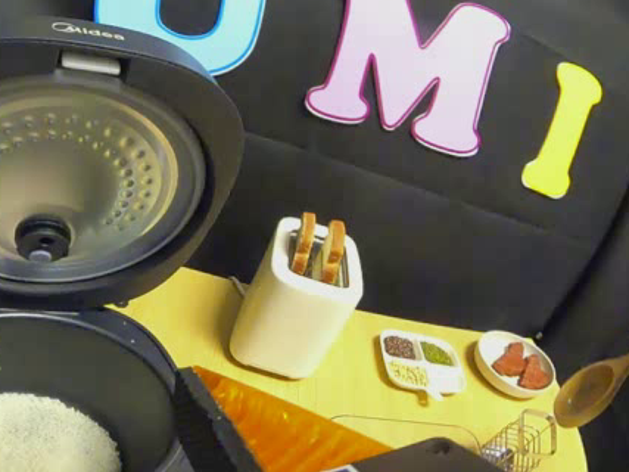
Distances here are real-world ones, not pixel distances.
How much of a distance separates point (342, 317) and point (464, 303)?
0.537m

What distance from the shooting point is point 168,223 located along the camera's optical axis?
344 mm

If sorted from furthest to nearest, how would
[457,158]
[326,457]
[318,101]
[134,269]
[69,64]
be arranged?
[457,158] → [318,101] → [134,269] → [69,64] → [326,457]

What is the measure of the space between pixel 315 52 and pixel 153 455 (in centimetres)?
69.8

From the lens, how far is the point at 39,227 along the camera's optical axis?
29.4 cm

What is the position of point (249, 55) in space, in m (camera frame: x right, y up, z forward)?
(-0.090, 0.334, 0.729)

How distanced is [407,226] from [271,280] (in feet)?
1.368

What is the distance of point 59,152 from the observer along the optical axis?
257mm

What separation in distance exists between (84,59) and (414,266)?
0.843 metres

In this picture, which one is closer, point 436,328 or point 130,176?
point 130,176

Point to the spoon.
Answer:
(588, 393)

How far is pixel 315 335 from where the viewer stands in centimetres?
59.6

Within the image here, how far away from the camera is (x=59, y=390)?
1.212 feet

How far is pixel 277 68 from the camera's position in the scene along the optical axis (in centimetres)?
74.8

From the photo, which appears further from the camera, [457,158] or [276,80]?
[457,158]

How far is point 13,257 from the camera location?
306mm

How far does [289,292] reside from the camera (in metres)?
0.569

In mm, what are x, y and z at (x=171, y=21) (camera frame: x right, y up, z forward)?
(-211, 401, 678)
